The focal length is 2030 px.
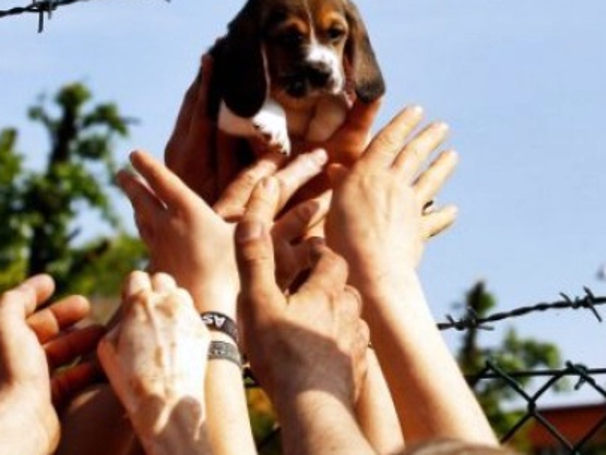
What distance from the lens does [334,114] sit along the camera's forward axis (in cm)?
610

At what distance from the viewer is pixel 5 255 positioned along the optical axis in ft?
102

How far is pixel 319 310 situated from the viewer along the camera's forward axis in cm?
330

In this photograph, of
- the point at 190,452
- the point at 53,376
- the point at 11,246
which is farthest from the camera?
the point at 11,246

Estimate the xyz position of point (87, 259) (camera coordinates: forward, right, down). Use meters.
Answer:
(30.88, -3.29, 0.49)

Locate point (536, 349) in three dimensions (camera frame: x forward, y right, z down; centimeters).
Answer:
(2771, 318, 166)

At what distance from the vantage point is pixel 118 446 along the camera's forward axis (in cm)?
371

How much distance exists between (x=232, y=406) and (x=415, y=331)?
330 mm

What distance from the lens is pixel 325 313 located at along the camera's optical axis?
10.8 feet

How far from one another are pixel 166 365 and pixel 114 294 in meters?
28.5

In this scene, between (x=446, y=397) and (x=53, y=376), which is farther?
(x=53, y=376)

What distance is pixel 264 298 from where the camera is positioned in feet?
10.9

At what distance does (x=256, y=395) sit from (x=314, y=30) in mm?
14296

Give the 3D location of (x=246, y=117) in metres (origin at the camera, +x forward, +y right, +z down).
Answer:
(5.69, -0.16, -0.31)

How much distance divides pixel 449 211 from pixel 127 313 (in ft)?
3.18

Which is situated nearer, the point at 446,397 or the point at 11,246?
the point at 446,397

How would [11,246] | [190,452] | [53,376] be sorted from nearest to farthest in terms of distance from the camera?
[190,452]
[53,376]
[11,246]

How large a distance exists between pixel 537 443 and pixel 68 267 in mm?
8797

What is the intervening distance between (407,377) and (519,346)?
24.9 meters

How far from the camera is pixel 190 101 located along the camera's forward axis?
5.37 m

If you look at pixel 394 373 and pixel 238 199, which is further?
pixel 238 199

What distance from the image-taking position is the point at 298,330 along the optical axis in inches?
129

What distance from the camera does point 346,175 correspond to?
369cm
